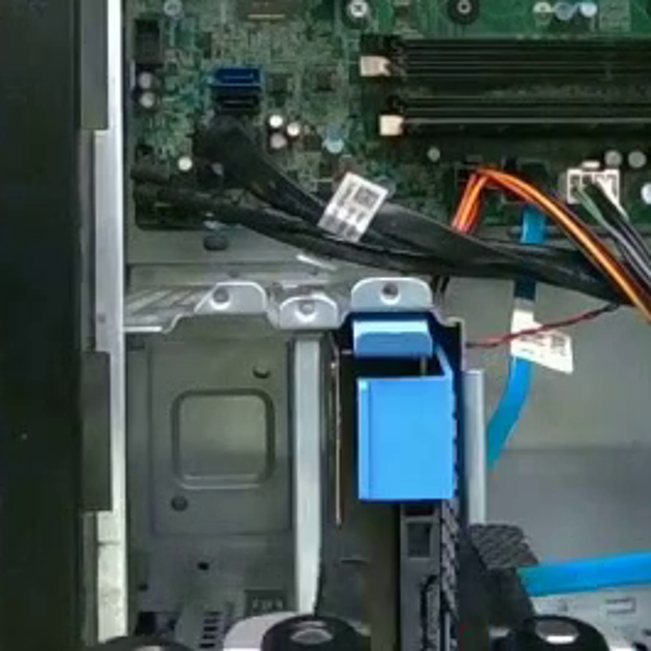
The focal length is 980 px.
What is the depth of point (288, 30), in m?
0.351
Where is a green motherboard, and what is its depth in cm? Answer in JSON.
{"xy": [436, 35], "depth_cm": 35.4}
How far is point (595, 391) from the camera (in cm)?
37.3
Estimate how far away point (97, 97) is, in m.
0.195
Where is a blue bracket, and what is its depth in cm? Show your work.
Location: (406, 416)
Edges: (404, 318), (404, 499)
Span in pixels = 499 - 318 = 181 px
True span: about 3.9 cm
Distance = focal length * true span / span in pixels = 980 * 3.9 / 181 = 21.1 cm
